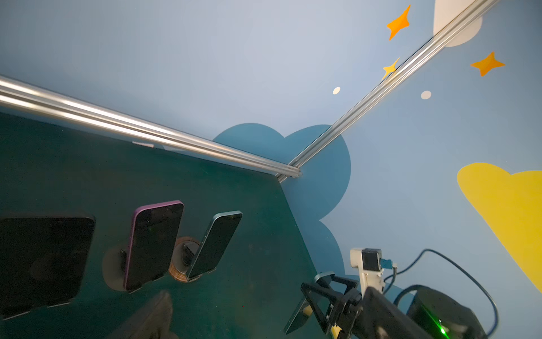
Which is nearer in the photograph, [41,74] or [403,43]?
[41,74]

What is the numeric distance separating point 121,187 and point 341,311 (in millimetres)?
473

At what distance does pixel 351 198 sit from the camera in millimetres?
716

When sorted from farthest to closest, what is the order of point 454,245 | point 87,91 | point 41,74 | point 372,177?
point 372,177
point 454,245
point 87,91
point 41,74

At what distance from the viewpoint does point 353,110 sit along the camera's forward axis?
0.704 m

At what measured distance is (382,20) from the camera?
45.9 centimetres

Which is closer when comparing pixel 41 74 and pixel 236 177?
pixel 41 74

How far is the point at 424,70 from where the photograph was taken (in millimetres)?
608

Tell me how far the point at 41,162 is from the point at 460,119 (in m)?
0.988

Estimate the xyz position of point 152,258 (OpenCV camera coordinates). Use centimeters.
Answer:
(-17.8, 10.1, 29.3)

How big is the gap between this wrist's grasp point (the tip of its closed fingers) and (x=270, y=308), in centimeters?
47.3

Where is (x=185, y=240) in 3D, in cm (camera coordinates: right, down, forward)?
(-18.5, 11.2, 43.5)

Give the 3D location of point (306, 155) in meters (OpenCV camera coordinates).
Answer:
(0.174, -0.130, 0.826)

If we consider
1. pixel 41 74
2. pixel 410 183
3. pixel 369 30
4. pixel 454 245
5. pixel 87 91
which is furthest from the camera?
pixel 410 183

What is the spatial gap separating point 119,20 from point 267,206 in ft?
1.874

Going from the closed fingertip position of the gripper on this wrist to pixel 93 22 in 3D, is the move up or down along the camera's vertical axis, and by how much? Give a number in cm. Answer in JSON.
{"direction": "up", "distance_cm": 28.5}

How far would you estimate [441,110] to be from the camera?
22.63 inches

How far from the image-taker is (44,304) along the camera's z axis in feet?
0.762

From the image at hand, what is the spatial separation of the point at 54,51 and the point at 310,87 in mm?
529

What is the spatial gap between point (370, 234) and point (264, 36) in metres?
0.639

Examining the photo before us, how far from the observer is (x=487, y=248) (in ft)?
1.609

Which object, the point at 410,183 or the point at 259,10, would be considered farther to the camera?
the point at 410,183

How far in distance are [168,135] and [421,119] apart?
2.454 feet

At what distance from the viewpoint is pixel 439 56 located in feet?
1.928

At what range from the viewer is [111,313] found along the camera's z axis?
0.296 metres

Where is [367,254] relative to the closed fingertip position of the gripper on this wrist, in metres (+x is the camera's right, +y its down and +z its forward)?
(0.166, 0.051, 0.217)

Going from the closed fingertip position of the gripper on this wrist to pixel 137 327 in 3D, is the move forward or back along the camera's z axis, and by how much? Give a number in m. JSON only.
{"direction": "back", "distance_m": 0.026}
